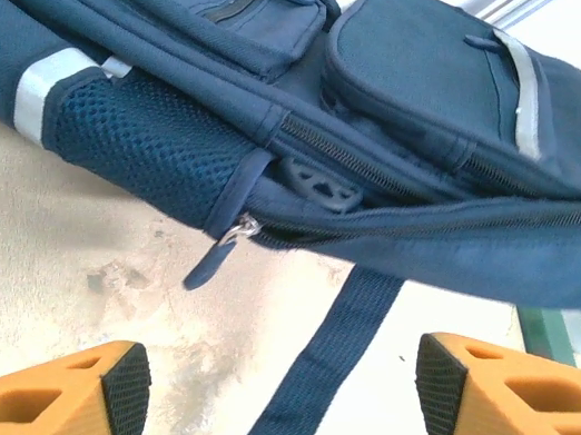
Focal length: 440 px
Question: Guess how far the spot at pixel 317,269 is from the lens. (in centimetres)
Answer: It's roughly 31.0 cm from the lens.

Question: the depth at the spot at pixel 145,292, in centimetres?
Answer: It's roughly 21.5 cm from the lens.

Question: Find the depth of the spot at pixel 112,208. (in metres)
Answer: 0.218 m.

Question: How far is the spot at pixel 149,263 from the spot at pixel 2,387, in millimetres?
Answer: About 153 mm apart.

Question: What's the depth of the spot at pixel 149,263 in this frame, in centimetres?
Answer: Depth: 22.2 cm.

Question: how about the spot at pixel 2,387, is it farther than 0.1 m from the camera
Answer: no

